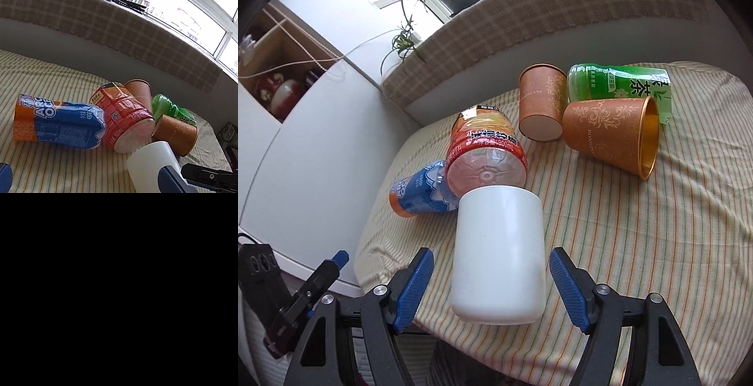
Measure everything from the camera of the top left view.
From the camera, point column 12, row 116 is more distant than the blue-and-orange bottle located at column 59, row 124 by 1.2 inches.
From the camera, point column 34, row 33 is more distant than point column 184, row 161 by 4.4 inches.
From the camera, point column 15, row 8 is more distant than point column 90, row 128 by 7.2 inches.
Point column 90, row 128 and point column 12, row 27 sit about 17.0 inches from each other.
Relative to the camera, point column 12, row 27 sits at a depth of 17.2 inches.
